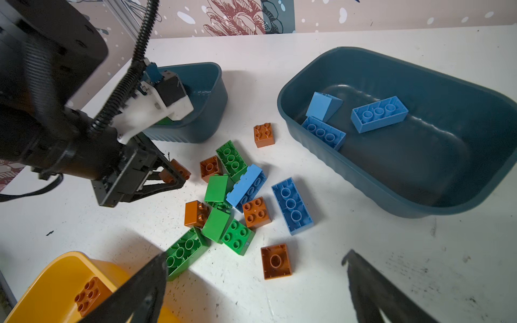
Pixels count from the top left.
Is pulling the green brick near (187, 249) to the left in the photo a way to move it away from the brown lego near (275, 263)?
(A) no (B) yes
(B)
In a mirrored, selfie-style preview of this shot, which way from the green brick near (187, 249) is the brown lego near (275, 263): right or left?
(A) right (B) left
(B)
Imagine wiping the image blank with a sideways stroke beginning at the left border. Does the yellow tray near (45, 304) vanish ahead of the centre point?
(A) yes (B) no
(A)
